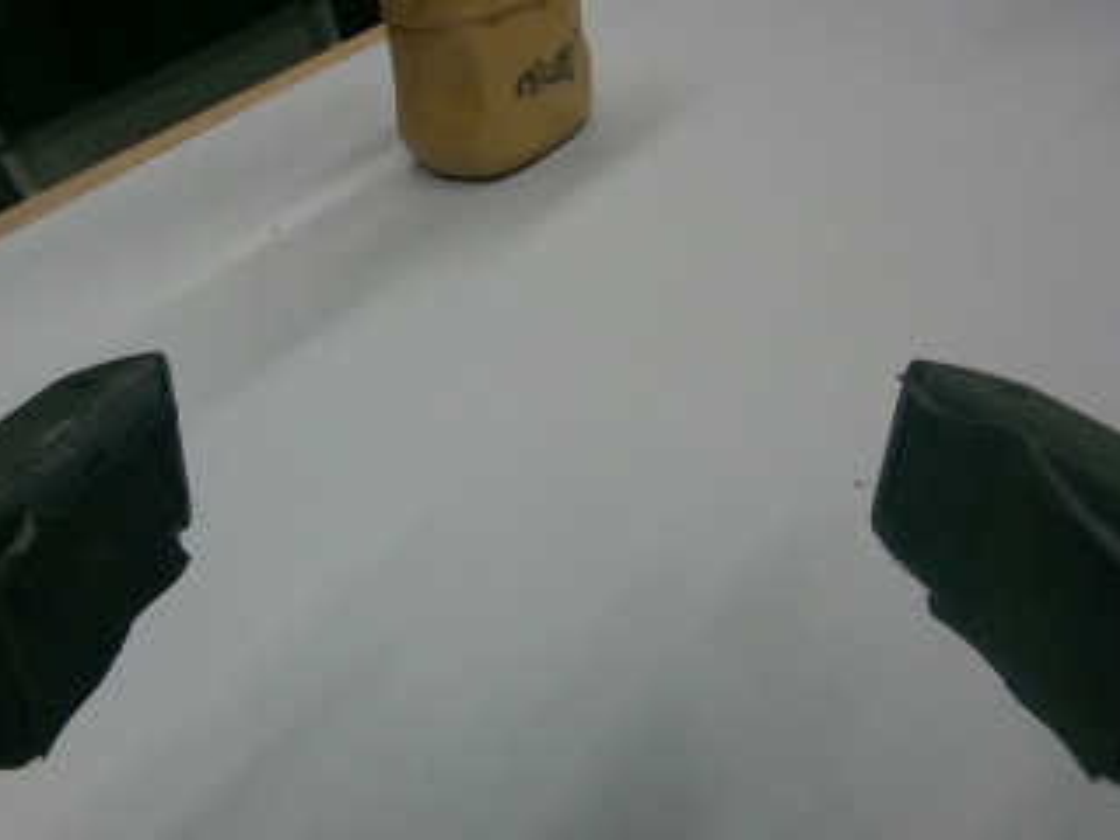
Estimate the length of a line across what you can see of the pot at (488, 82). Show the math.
Actual span: about 7.9 cm
Opposite edges: (397, 91), (589, 91)
Apparent span = 589 - 397 = 192 px
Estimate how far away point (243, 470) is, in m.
0.213
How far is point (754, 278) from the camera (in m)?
0.229
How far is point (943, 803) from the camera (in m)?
0.121
